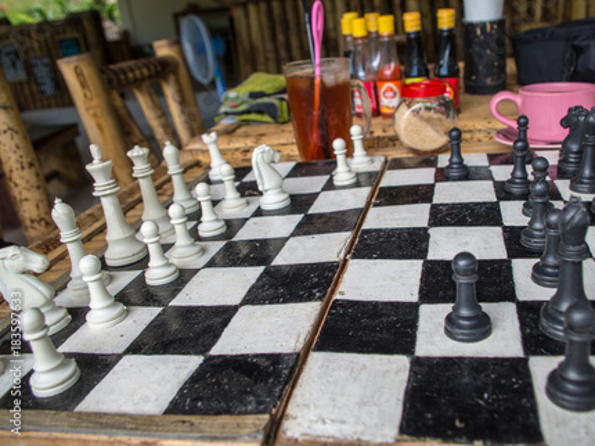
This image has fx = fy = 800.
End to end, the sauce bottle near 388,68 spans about 0.142 m.
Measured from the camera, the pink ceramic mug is 0.919 m away.
